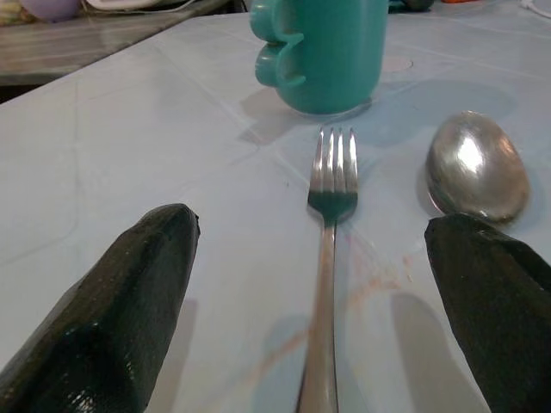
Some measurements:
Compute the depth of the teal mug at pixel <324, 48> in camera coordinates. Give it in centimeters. 18.8 centimeters.
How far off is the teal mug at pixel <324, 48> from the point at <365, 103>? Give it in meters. 0.064 meters.
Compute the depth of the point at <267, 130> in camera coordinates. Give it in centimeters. 22.3 centimeters.
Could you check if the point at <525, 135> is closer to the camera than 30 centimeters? Yep.
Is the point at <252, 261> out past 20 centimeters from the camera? Nope.
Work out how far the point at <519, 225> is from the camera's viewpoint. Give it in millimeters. 132 millimeters.
